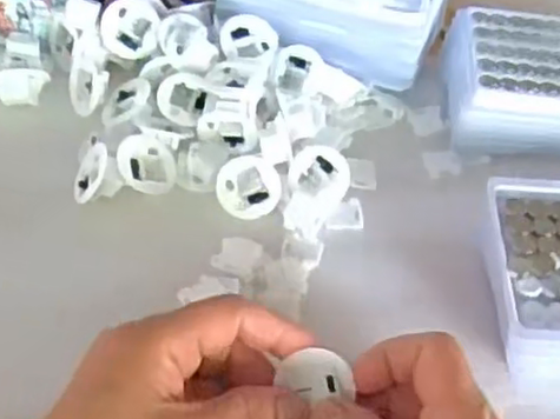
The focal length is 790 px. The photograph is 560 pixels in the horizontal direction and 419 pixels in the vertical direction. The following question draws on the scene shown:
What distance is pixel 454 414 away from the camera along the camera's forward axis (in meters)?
0.275

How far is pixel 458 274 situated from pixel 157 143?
172 millimetres

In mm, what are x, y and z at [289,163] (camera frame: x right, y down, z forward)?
(5, -25, 426)

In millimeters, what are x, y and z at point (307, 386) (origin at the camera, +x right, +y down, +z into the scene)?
(11, 71, 315)

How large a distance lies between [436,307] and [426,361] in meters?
0.098

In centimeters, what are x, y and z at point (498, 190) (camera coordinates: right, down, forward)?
(11.0, -1.0, 39.5)

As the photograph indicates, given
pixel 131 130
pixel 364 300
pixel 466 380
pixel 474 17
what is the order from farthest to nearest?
pixel 474 17
pixel 131 130
pixel 364 300
pixel 466 380

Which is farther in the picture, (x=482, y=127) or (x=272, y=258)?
(x=482, y=127)

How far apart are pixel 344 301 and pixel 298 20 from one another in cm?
18.8

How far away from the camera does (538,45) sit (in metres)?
0.472

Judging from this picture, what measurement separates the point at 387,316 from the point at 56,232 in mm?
185

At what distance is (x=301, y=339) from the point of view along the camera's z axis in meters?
0.317

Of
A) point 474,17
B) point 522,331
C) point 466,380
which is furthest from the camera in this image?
point 474,17

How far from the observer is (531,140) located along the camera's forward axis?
456mm

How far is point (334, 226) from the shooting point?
0.415 metres

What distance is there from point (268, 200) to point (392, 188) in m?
0.072

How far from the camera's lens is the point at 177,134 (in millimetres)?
432

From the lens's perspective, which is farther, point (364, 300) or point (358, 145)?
point (358, 145)

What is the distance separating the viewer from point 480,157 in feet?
1.504

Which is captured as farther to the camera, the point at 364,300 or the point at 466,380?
the point at 364,300

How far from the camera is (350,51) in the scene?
0.483m

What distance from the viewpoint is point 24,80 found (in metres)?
0.451

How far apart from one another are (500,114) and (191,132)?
0.175 meters
